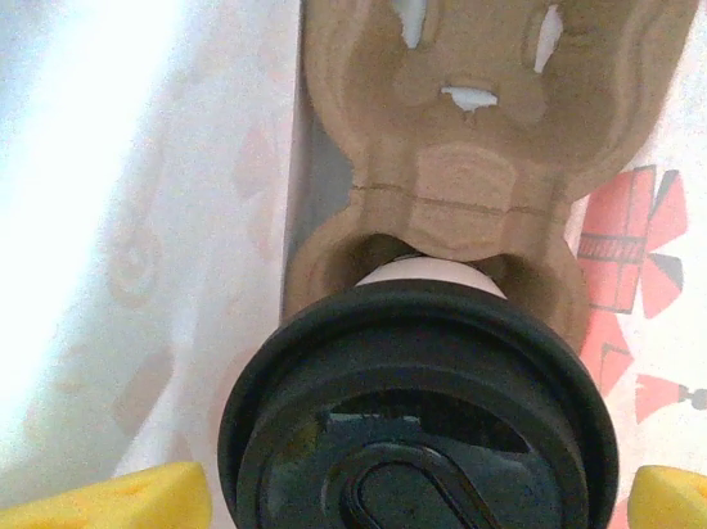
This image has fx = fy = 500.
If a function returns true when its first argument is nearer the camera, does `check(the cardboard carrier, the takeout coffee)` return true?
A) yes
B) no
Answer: B
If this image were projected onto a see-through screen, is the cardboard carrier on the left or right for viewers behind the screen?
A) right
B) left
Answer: B
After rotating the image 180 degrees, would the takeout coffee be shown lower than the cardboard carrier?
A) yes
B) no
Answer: B
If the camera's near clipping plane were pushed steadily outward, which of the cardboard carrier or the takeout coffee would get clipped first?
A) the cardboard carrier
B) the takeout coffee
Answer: B
